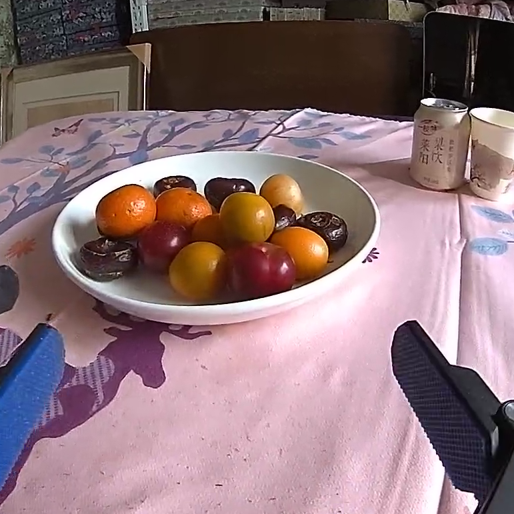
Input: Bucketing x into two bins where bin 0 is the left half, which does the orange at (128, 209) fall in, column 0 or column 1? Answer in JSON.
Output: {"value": "column 0"}
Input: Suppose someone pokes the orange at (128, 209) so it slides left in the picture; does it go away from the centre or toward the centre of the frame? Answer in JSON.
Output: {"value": "away from the centre"}
